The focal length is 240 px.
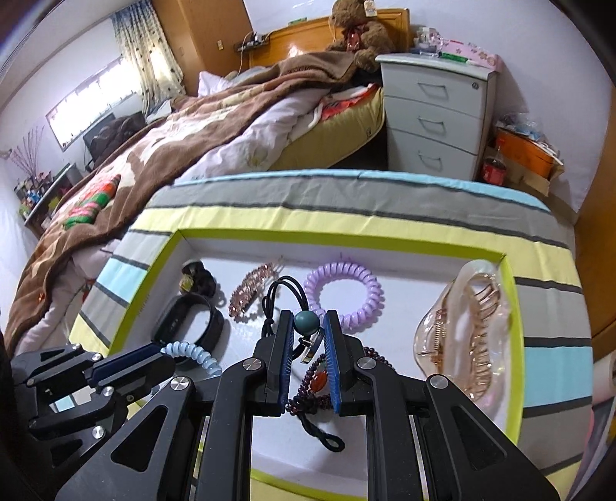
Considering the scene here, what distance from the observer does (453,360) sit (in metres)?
0.089

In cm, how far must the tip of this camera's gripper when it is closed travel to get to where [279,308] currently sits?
4.2

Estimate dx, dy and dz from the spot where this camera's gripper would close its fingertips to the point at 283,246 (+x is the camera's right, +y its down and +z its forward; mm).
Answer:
(-18, -46, 51)

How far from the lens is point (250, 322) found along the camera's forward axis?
0.539ft

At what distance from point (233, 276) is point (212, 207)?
0.121 metres

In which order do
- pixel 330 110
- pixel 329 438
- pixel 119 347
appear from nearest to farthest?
pixel 329 438 → pixel 119 347 → pixel 330 110

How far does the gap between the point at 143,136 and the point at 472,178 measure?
2.010 m

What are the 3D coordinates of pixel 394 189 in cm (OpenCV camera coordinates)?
(8.9, -7.0, 22.2)

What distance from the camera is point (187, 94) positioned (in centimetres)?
186.4

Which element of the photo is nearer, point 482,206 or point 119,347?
point 119,347

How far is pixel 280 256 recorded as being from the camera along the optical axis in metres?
0.189

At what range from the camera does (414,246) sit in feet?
0.473

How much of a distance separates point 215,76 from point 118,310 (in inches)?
77.88

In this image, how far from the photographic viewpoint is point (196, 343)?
5.63 inches

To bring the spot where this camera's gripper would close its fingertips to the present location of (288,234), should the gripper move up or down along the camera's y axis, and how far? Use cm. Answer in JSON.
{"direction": "up", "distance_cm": 5.4}

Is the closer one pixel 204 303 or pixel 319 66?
pixel 204 303

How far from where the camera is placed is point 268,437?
11.2 cm

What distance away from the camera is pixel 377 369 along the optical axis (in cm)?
7.3

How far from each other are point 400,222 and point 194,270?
7.16 inches

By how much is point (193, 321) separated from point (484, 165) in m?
1.020

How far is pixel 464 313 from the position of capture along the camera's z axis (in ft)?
0.329

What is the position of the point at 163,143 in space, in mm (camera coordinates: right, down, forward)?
(-525, -421, 679)

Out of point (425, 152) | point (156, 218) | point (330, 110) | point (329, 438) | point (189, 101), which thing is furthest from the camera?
point (189, 101)

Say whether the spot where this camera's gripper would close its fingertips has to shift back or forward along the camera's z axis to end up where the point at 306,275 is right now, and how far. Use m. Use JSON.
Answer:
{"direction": "forward", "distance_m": 0.049}

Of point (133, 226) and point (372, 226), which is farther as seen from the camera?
point (133, 226)

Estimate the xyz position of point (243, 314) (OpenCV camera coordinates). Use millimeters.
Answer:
(-47, 41, 169)

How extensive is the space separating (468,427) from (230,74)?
2230 mm
